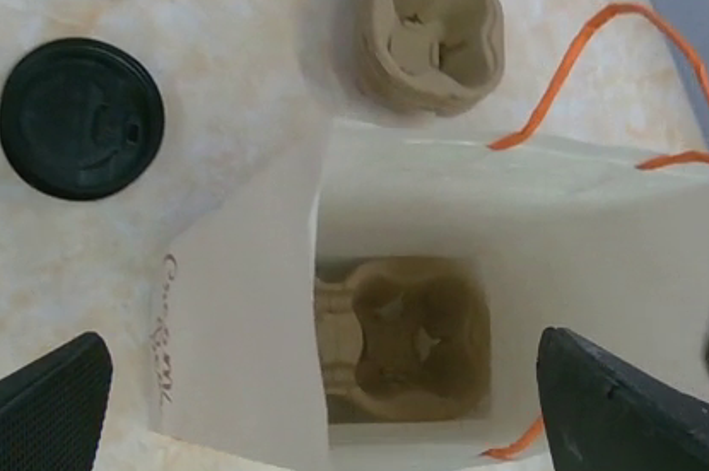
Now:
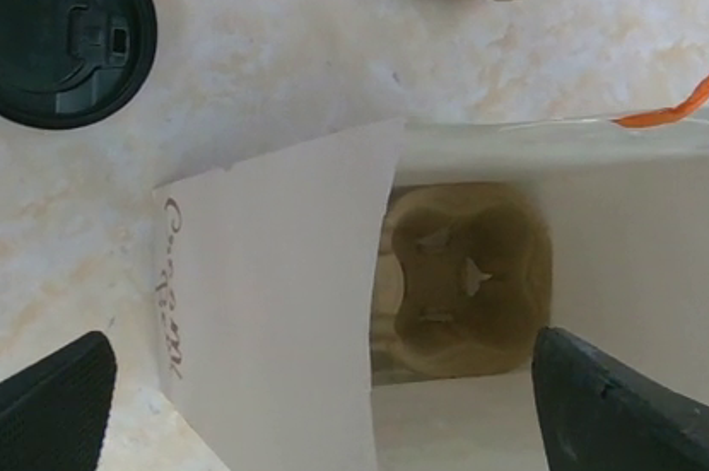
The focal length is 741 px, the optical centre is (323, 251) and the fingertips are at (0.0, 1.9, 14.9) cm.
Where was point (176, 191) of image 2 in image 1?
[174, 246]
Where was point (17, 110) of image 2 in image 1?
[47, 182]
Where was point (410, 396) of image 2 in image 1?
[369, 435]
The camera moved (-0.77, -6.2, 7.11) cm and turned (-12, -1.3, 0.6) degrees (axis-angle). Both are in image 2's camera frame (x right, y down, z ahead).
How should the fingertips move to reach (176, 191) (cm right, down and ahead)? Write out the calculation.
In image 1: (174, 246)
Lens distortion: small
Without the rotation = (174, 246) rotated by (12, 1.3, -0.6) degrees = (187, 90)
Shift in y = 90 - 191 = -101 px
Pixels from centre = 90 - 251 = -161 px
Depth = (focal length * move down - pixels from centre * move ahead) / shift = (741 * (-6.2) - (-161) * 7.11) / (-101) = (-4594.2 - (-1144.71)) / (-101) = -3449.49 / (-101) = 34.2 cm
Right of the camera = (x - centre x) * depth / focal length = (176 - 323) * 34.2 / 741 = -6.8 cm
Down from the camera = (y - centre y) * depth / focal length = (191 - 251) * 34.2 / 741 = -2.8 cm
From the fingertips = (right, down, depth) - fingertips = (-6.8, -2.8, 34.2) - (0.0, 1.9, 14.9) = (-6.8, -4.7, 19.3) cm
Between the fingers? no
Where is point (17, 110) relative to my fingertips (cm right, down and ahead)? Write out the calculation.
In image 1: (47, 182)
Lens distortion: small
Without the rotation = (47, 182) rotated by (12, 1.3, -0.6) degrees = (53, 24)
Shift in y = 24 - 110 = -86 px
Pixels from centre = 24 - 251 = -227 px
Depth = (focal length * move down - pixels from centre * move ahead) / shift = (741 * (-6.2) - (-227) * 7.11) / (-86) = (-4594.2 - (-1613.97)) / (-86) = -2980.23 / (-86) = 34.7 cm
Right of the camera = (x - centre x) * depth / focal length = (17 - 323) * 34.7 / 741 = -14.3 cm
Down from the camera = (y - centre y) * depth / focal length = (110 - 251) * 34.7 / 741 = -6.6 cm
From the fingertips = (right, down, depth) - fingertips = (-14.3, -6.6, 34.7) - (0.0, 1.9, 14.9) = (-14.3, -8.5, 19.8) cm
Between the fingers? no
